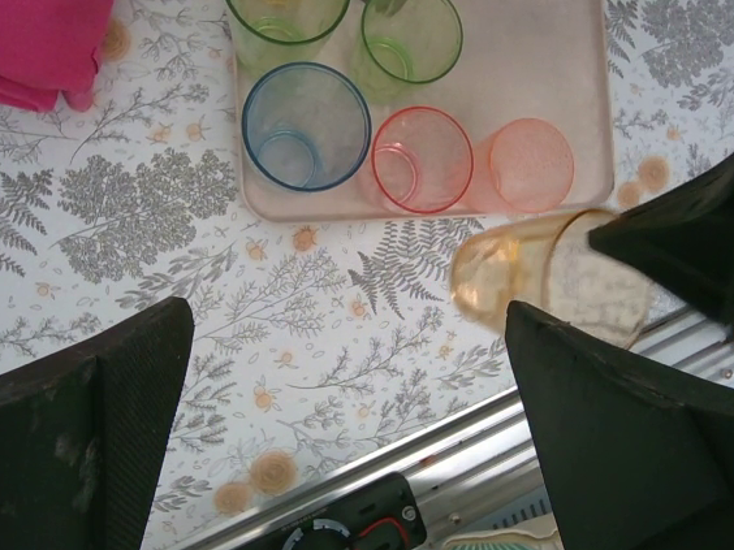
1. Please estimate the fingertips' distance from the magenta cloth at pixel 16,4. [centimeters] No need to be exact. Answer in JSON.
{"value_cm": 36}
